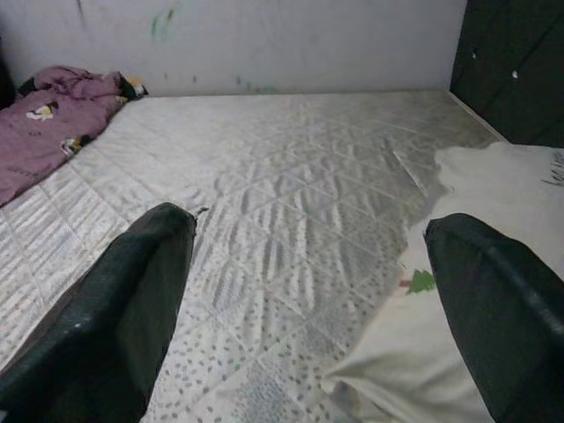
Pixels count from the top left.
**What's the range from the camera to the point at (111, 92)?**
roughly 137 cm

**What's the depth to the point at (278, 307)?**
roughly 56 cm

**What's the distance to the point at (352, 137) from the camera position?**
roughly 107 cm

